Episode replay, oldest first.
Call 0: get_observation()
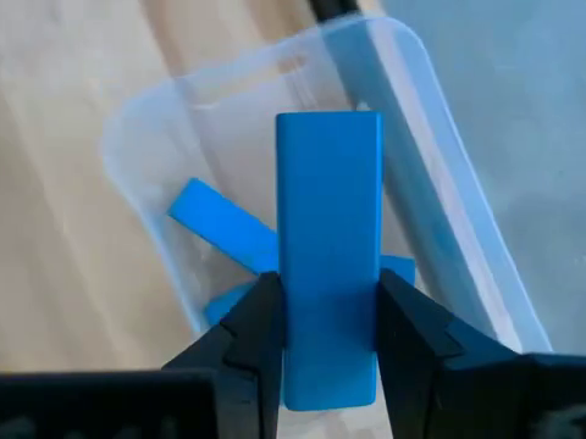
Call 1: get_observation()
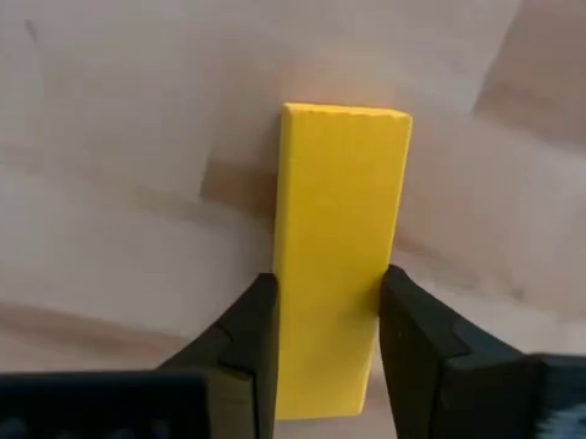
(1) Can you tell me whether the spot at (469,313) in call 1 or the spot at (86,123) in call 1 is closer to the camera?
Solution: the spot at (86,123) in call 1
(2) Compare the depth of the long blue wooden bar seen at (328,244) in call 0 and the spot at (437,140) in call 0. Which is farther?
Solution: the spot at (437,140) in call 0
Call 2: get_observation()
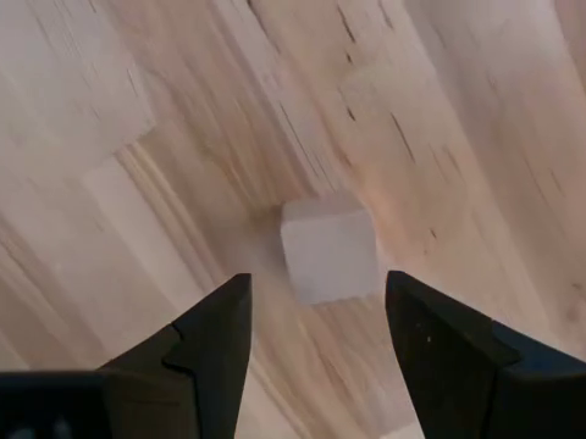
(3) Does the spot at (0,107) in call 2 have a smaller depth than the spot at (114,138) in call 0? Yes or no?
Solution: yes
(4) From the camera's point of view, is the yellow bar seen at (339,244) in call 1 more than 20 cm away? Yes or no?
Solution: no
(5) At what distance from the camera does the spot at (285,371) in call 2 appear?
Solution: 17.4 cm
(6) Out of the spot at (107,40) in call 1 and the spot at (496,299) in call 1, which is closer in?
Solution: the spot at (107,40) in call 1
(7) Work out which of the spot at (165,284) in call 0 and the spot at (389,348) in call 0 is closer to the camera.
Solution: the spot at (389,348) in call 0
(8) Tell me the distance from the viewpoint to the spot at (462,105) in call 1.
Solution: 10.2 cm
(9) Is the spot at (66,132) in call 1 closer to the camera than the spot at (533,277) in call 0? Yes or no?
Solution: yes
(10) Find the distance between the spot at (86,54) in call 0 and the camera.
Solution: 22.2 cm
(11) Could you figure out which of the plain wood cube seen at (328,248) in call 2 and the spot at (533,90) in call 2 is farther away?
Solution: the spot at (533,90) in call 2
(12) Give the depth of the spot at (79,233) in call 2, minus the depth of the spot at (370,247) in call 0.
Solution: 6.2 cm
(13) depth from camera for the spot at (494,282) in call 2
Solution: 16.6 cm
